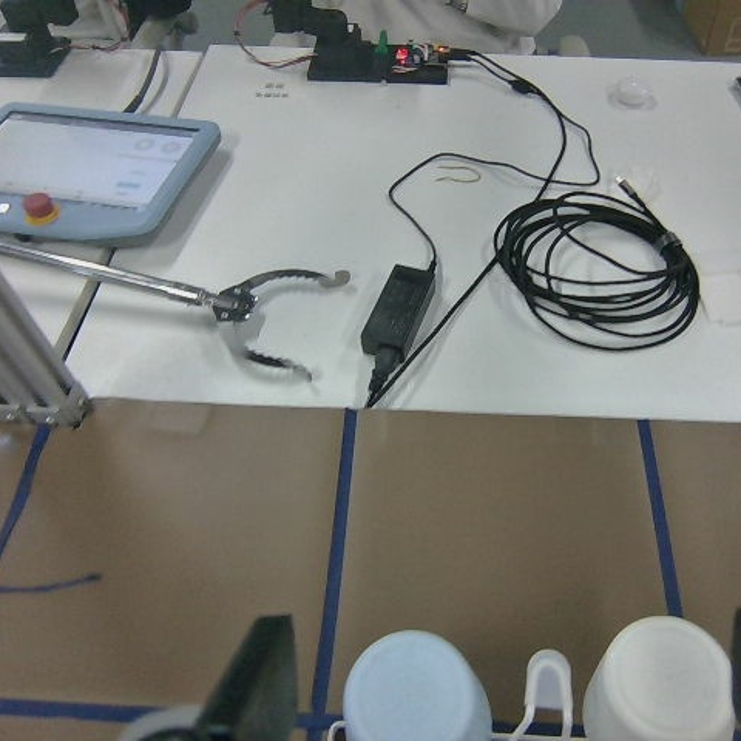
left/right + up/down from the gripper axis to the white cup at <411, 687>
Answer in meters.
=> Shift 0.032 meters to the left and 0.095 meters down.
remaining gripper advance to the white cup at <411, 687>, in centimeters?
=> I'd say 14.0 centimeters.
